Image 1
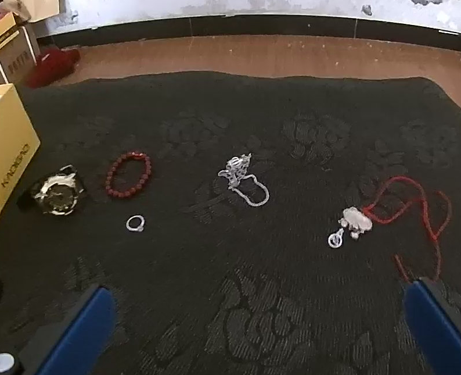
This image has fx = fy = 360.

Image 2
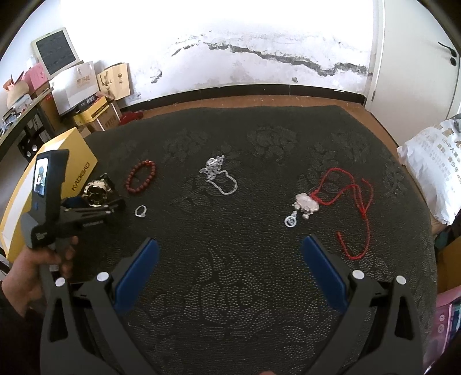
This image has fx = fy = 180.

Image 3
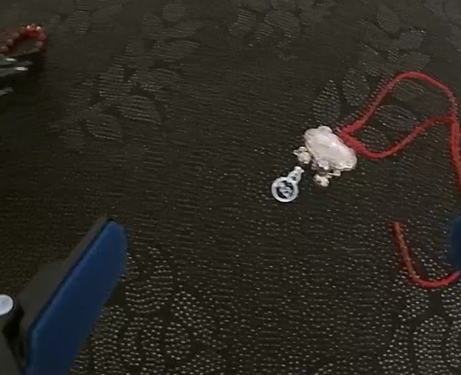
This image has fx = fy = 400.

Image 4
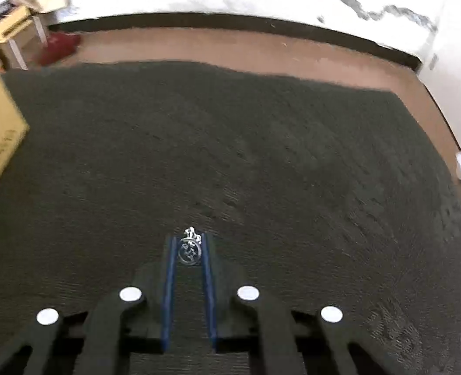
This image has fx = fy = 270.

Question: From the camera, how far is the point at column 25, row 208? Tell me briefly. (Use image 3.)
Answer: Estimated at 227 mm.

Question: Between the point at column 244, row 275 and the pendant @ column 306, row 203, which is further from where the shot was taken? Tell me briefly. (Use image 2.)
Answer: The pendant @ column 306, row 203 is the farther one.

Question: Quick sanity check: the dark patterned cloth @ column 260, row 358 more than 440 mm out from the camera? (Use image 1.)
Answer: Nope.

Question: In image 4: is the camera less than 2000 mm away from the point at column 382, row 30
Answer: Yep.

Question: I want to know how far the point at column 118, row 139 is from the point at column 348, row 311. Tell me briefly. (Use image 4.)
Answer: About 329 mm, straight-line.

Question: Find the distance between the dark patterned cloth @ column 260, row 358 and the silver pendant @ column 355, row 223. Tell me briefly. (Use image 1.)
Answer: Estimated: 163 mm.

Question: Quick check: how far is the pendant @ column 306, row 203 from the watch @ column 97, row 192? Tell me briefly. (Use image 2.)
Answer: Best guess: 319 mm.

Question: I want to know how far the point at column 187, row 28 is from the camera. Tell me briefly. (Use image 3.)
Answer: 273 mm or so.

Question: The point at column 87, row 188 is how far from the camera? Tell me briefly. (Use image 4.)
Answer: It's about 273 mm away.

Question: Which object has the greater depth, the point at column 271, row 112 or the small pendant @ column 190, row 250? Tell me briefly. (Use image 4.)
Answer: The point at column 271, row 112 is the farther one.

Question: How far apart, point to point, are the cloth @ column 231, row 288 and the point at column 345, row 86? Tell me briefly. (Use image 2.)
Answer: Looks like 1826 mm.

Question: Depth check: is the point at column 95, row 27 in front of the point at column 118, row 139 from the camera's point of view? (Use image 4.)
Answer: Nope.

